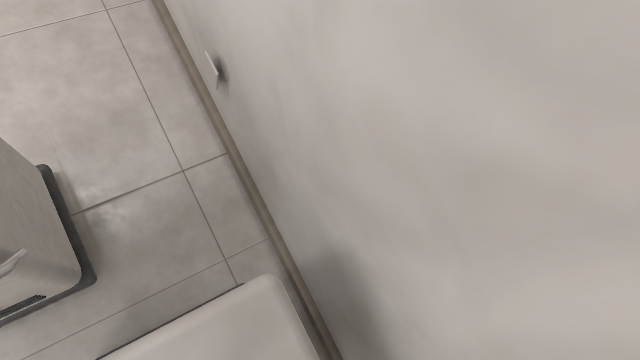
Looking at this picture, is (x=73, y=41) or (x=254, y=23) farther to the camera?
(x=73, y=41)

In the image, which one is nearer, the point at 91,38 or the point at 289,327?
the point at 289,327

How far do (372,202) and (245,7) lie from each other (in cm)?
70.6

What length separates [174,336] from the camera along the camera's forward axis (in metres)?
0.987

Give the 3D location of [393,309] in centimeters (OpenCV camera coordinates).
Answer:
(20.9, 36.9, 122.7)

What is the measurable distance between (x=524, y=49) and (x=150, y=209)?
193.6 centimetres

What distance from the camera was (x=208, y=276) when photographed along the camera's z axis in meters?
2.082

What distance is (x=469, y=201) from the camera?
28.80 inches

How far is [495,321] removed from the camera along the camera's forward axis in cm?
80.8

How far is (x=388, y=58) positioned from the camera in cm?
76.8

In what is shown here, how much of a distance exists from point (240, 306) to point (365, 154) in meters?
0.471

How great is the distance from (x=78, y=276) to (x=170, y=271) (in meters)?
0.401

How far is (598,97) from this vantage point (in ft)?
1.531

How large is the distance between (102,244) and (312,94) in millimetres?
1433

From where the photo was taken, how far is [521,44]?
52.3 centimetres

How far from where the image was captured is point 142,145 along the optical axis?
2180mm

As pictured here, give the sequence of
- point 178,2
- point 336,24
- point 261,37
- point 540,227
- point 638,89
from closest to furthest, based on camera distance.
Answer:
point 638,89 < point 540,227 < point 336,24 < point 261,37 < point 178,2

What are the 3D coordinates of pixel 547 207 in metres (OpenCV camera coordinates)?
(0.311, 0.038, 0.589)

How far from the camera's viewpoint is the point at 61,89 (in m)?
2.159

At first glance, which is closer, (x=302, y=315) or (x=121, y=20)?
(x=302, y=315)

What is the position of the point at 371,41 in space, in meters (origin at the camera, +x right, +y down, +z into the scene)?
(0.095, -0.255, 0.793)

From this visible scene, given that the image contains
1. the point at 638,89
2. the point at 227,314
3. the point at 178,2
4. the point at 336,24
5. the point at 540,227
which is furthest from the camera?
the point at 178,2

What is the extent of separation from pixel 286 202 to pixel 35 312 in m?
1.200
